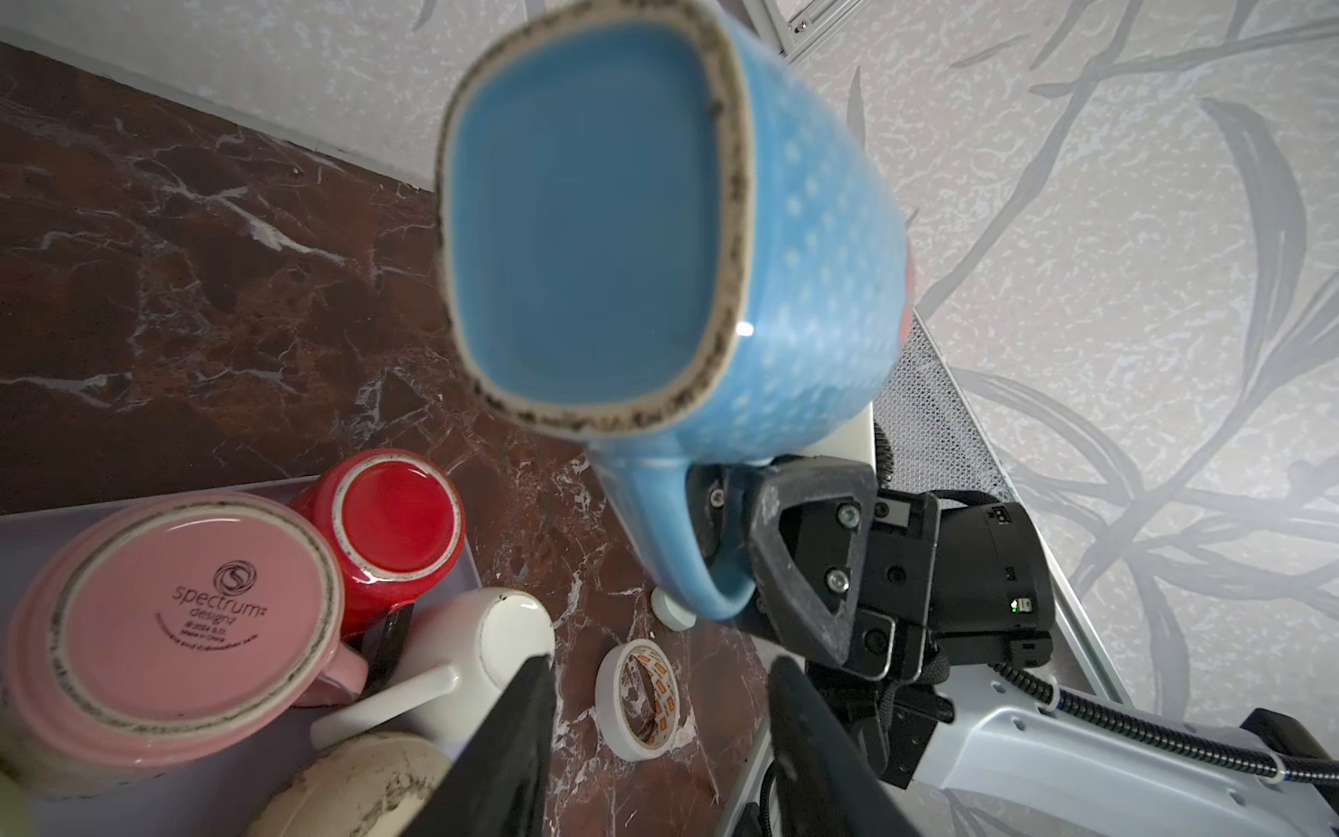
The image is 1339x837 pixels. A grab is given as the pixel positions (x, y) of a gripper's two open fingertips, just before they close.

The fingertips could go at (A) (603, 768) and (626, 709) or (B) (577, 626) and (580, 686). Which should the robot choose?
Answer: A

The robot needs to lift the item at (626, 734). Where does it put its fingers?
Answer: [[637, 727], [644, 774]]

